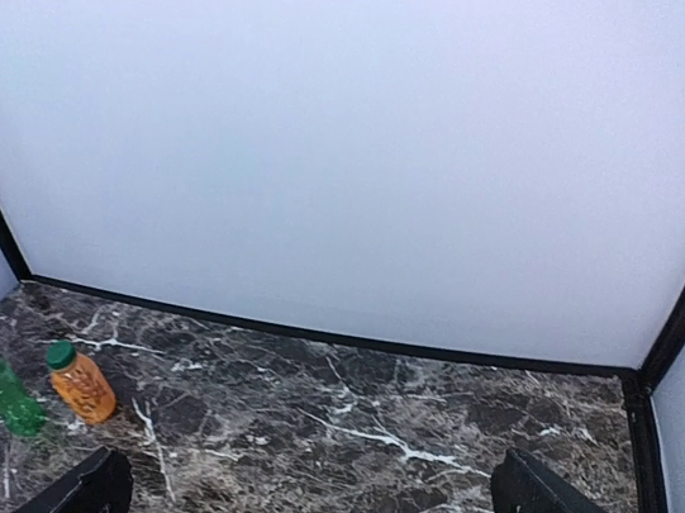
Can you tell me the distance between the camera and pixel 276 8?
1.264ft

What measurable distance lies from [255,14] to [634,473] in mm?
663

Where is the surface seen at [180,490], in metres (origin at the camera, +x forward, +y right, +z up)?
(0.413, -0.178, -0.263)

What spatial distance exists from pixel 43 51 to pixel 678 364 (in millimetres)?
980

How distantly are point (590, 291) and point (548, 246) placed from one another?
0.305 feet

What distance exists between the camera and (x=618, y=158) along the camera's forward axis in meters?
0.384

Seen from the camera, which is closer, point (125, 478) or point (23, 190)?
point (125, 478)

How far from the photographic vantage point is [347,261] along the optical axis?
547 millimetres

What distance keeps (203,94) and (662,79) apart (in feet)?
1.629

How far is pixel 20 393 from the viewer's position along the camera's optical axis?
43.4 centimetres

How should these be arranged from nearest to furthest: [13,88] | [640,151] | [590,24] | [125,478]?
[125,478]
[590,24]
[640,151]
[13,88]

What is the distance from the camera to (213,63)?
435mm

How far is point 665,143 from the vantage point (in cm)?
35.8

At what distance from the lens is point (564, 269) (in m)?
0.475

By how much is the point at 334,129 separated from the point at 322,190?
7.7 cm

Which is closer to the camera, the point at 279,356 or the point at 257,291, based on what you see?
the point at 279,356

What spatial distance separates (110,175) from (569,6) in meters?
0.613

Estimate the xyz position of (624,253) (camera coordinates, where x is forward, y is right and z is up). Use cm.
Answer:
(44.1, 33.5, 0.3)

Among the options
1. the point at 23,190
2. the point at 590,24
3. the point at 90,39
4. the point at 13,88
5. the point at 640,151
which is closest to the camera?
the point at 590,24

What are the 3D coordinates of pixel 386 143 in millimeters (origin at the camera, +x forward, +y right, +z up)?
(447, 47, 118)

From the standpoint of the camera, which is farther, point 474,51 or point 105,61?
point 105,61

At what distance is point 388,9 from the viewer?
1.194ft

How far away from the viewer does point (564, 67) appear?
352 millimetres
